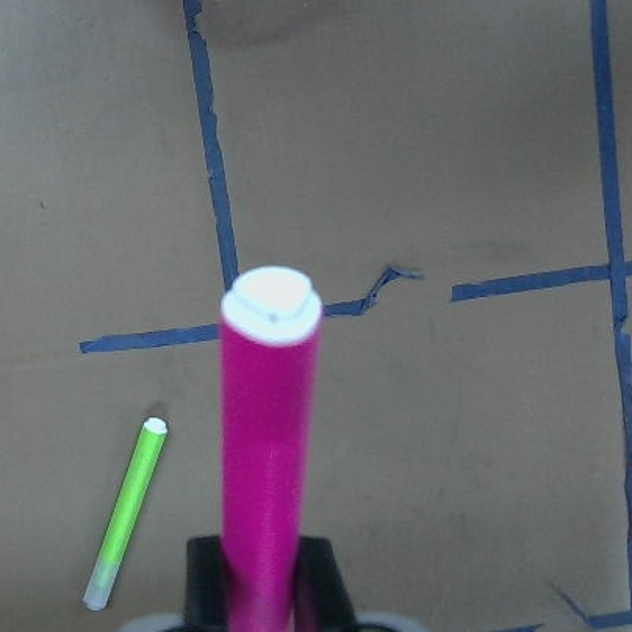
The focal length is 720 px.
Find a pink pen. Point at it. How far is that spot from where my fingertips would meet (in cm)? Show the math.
Where the fingertips would meet: pixel (259, 591), depth ≈ 16.0 cm
Pink pen: pixel (272, 308), depth ≈ 11.1 cm
Ahead = object depth - fingertip depth = 11.1 - 16.0 = -4.9 cm
Right of the fingertips ≈ -0.1 cm
Down from the fingertips ≈ -6.2 cm
Distance = sqrt(ahead^2 + right^2 + down^2) = sqrt((-4.9)^2 + (-0.1)^2 + (-6.2)^2) = 7.9 cm
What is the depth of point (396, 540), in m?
0.48
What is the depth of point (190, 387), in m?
0.46
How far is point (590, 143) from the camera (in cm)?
44.2
